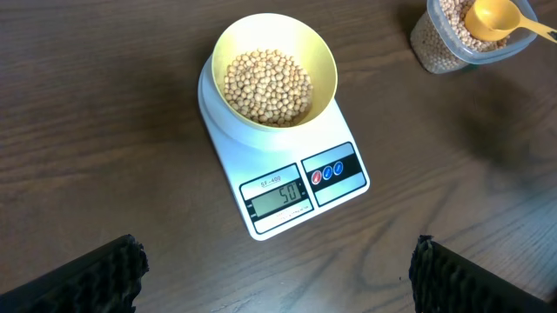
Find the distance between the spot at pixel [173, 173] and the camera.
The camera is 11.8 inches from the spot at pixel [173, 173].
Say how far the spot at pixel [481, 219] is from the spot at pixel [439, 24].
That's roughly 10.2 inches.
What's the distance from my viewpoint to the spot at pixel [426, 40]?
I'd estimate 14.9 inches.
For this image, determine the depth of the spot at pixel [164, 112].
About 12.3 inches.
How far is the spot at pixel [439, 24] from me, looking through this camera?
Looks like 13.6 inches.
